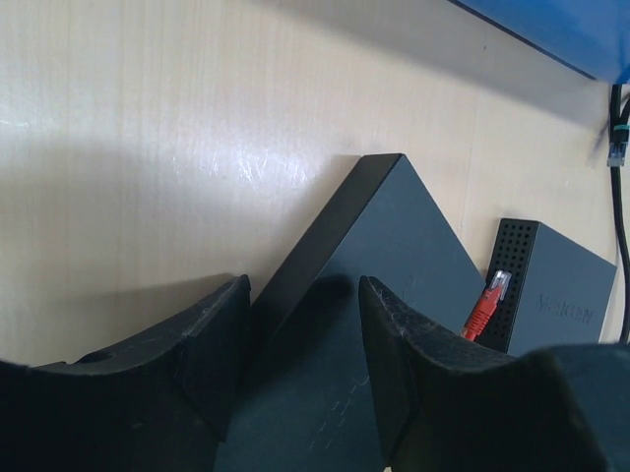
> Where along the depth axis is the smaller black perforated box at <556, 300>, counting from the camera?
0.269 m.
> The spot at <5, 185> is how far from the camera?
0.104 m.
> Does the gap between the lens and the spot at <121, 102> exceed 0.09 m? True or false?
True.
